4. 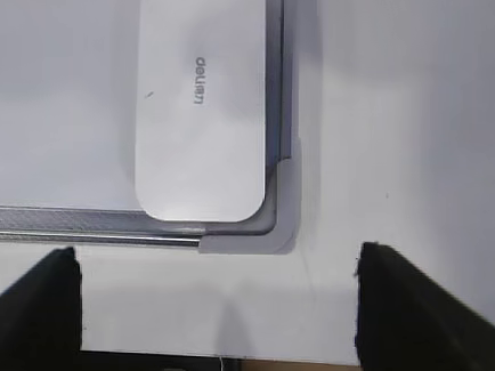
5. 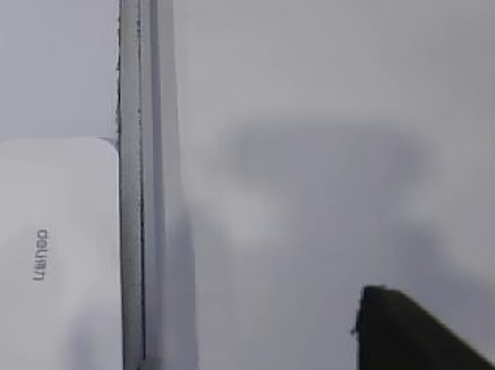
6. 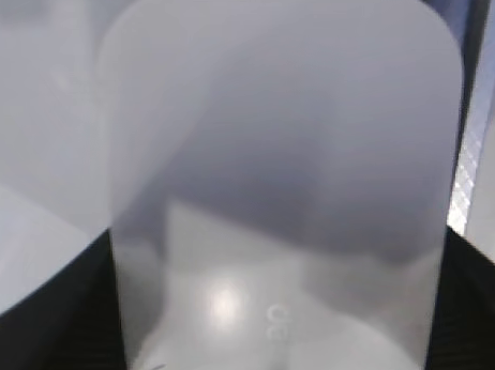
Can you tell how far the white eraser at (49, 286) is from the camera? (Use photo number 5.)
29.1 centimetres
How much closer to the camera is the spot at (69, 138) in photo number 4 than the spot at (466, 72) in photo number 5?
13.6 centimetres
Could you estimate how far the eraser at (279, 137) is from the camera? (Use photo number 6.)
9.2 centimetres
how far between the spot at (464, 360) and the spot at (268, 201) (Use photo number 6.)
4.3 centimetres
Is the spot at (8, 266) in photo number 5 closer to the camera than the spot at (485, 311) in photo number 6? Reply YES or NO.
NO
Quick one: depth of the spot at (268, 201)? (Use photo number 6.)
9.6 centimetres
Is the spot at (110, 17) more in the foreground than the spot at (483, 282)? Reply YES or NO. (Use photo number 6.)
NO
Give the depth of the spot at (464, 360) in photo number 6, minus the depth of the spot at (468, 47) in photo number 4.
-21.7 centimetres
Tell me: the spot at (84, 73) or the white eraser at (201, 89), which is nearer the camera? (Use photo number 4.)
the white eraser at (201, 89)
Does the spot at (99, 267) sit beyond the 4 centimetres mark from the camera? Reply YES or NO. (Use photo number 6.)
YES
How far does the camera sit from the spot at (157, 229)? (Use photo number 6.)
9.9 centimetres
